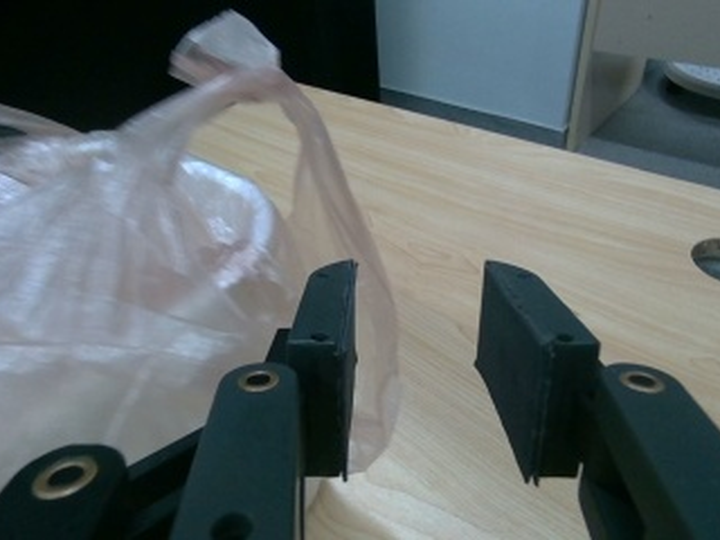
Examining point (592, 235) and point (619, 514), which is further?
point (592, 235)

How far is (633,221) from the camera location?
36.0 centimetres

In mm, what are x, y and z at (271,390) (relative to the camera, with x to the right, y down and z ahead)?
(-11, 16, 64)

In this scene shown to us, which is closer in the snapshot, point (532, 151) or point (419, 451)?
point (419, 451)

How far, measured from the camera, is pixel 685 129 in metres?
1.549

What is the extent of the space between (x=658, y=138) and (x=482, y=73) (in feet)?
1.982

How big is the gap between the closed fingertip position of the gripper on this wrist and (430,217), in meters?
0.290

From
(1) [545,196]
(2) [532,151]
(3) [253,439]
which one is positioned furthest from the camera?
(2) [532,151]

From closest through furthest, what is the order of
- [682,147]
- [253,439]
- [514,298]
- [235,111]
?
1. [253,439]
2. [514,298]
3. [235,111]
4. [682,147]

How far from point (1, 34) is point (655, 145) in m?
1.709

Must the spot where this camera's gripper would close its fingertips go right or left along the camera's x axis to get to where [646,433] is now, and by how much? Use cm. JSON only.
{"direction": "right", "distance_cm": 2.1}

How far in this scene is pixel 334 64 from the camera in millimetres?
1543

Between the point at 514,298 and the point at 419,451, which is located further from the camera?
the point at 419,451

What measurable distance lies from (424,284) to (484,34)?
139.3cm

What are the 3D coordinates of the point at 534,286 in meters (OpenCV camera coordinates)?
(0.032, 0.003, 0.089)

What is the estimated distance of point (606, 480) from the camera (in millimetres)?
66

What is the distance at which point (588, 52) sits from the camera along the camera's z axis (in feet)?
4.416

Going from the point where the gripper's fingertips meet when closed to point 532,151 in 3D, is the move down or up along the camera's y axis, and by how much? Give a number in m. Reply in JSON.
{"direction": "up", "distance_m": 0.117}

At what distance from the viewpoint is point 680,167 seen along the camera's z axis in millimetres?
1396

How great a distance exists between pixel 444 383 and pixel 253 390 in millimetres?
226

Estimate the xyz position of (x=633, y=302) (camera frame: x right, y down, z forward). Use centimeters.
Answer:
(17.3, 2.1, 30.2)

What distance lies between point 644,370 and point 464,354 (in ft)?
0.739

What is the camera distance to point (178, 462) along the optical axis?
0.203ft

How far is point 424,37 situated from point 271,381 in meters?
1.730

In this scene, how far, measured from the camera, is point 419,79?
5.606 ft

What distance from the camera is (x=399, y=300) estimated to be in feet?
1.075

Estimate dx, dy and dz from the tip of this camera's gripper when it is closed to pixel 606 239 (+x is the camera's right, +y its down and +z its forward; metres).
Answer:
(0.167, -0.028, 0.236)
